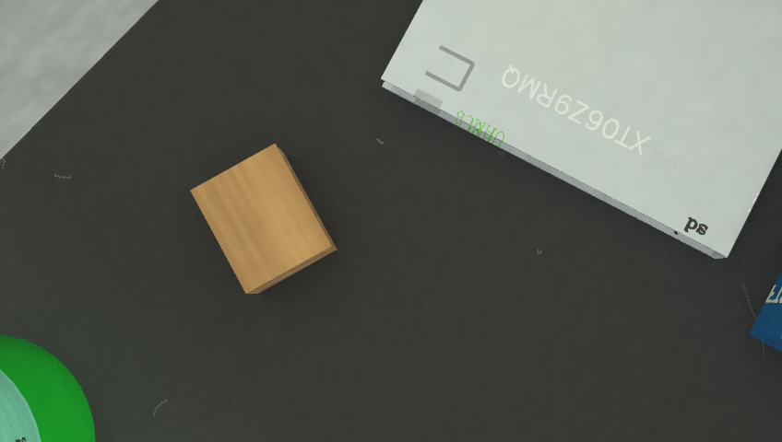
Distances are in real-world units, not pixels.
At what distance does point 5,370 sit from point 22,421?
19 millimetres

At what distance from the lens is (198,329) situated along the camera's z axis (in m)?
0.284

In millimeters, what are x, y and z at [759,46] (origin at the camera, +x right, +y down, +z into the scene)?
(122, -58, 276)

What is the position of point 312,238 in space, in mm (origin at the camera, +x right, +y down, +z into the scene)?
(-25, 5, 266)

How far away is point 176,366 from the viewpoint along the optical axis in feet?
0.930

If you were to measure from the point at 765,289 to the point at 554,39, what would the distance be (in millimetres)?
110

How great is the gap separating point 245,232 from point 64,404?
80 millimetres

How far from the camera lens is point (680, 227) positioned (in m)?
0.272

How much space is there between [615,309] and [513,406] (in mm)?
48

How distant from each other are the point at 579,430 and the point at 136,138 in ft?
0.596

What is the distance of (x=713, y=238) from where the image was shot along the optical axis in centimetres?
27.1

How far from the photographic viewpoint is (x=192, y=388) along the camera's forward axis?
283 millimetres

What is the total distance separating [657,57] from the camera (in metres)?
0.277

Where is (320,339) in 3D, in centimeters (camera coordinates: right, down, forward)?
(-2.4, 4.0, 28.3)

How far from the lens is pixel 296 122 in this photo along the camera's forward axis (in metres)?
0.290

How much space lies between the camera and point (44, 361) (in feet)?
0.901

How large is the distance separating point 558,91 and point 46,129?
0.177 meters

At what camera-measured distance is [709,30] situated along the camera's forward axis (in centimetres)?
27.7
